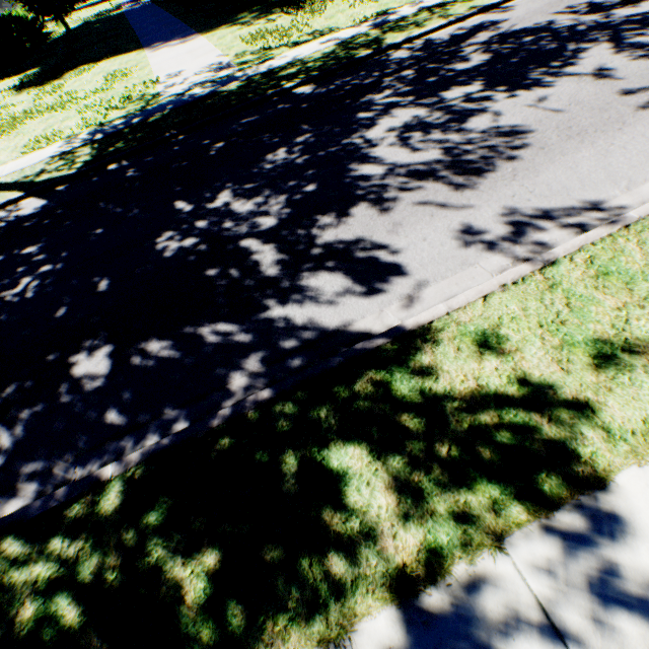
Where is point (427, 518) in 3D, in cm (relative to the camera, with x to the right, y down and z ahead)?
(82, 154, 258)

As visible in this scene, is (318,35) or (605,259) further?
(318,35)

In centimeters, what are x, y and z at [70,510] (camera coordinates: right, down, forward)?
(-253, 185, 323)

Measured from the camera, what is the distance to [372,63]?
30.4 feet

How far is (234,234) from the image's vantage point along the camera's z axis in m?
5.64

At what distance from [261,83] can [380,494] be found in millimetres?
11619

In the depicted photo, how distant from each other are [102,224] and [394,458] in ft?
24.4

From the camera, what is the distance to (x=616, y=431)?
2.66 metres

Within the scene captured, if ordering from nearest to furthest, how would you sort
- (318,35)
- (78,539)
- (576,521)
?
(576,521) → (78,539) → (318,35)

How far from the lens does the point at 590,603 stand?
213cm

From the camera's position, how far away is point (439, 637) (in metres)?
2.18

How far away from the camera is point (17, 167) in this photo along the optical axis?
396 inches

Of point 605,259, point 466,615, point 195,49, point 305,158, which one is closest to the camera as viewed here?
point 466,615

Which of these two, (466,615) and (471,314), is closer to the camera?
(466,615)

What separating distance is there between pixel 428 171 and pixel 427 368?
384 cm

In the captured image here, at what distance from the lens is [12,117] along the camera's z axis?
14633 mm

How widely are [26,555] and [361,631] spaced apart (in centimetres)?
317

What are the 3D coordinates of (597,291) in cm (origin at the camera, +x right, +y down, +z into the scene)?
(290, -35, 344)

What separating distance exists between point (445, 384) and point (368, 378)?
759mm

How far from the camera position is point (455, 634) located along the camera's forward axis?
218 centimetres

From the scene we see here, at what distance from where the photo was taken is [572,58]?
271 inches

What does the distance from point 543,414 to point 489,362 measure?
625 millimetres

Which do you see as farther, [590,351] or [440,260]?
[440,260]
